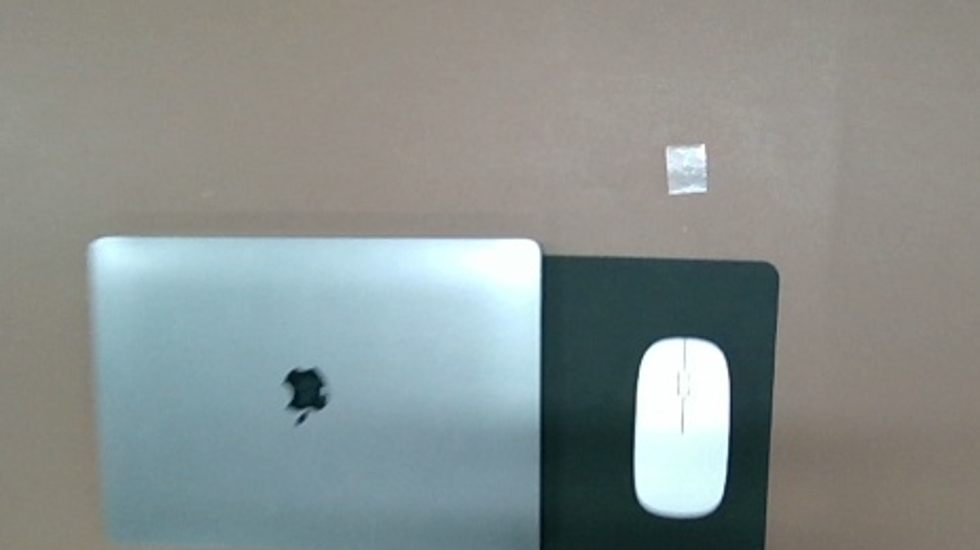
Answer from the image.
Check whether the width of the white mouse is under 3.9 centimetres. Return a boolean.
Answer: False
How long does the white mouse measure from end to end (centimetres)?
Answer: Approx. 11.5 centimetres
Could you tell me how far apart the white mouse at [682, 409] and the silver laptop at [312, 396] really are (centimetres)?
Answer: Approx. 24.1 centimetres
